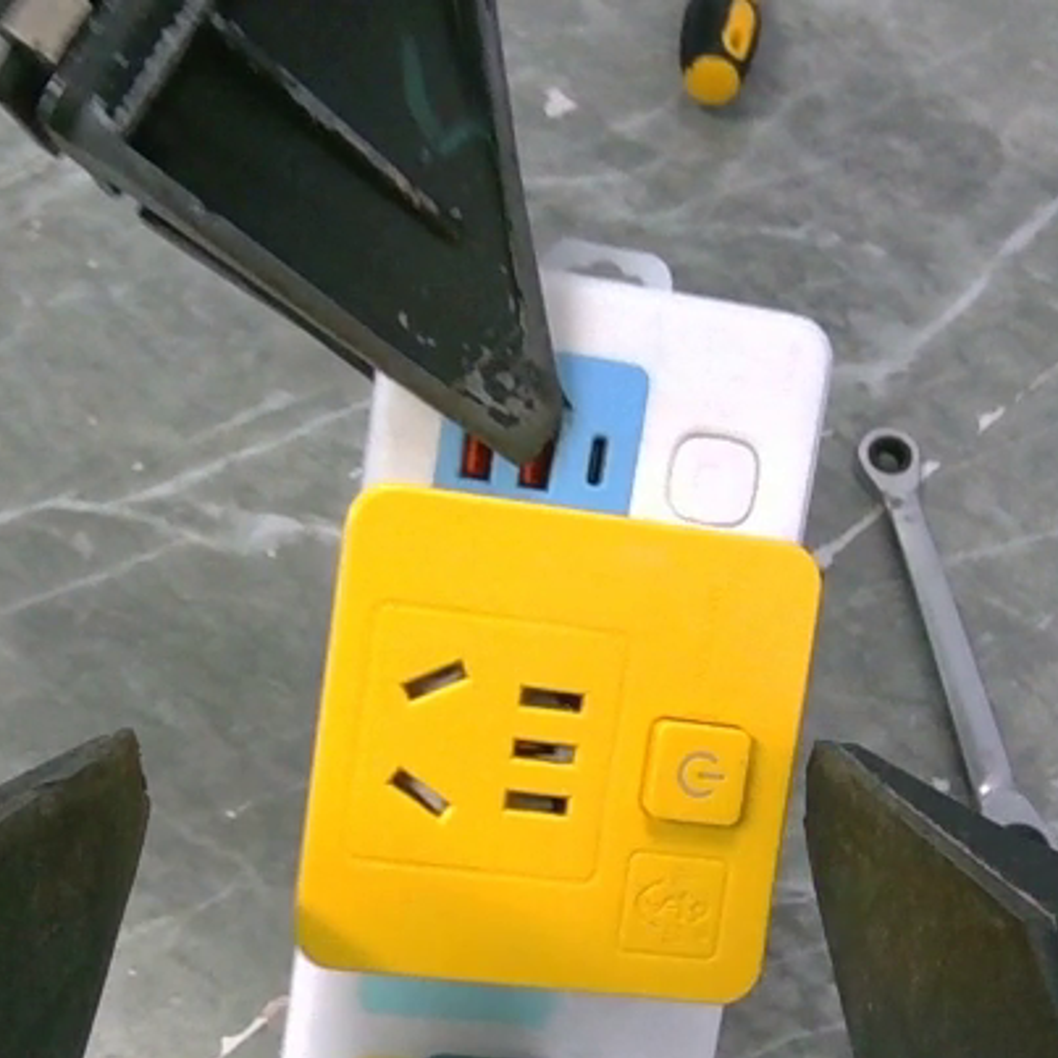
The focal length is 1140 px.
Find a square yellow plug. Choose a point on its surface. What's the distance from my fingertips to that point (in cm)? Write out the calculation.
Where the fingertips would meet: pixel (475, 768), depth ≈ 14.9 cm
Square yellow plug: pixel (565, 689), depth ≈ 16.4 cm
Ahead = object depth − fingertip depth = 16.4 − 14.9 = 1.5 cm
Right of the fingertips ≈ 1.2 cm
Down from the fingertips ≈ -0.9 cm
Total distance = √(ahead² + right² + down²) = √(1.5² + 1.2² + (-0.9)²) = 2.1 cm
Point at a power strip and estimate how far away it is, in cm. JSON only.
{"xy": [697, 374], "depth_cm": 19.4}
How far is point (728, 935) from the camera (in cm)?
16.7
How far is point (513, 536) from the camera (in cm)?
16.0
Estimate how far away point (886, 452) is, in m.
0.346
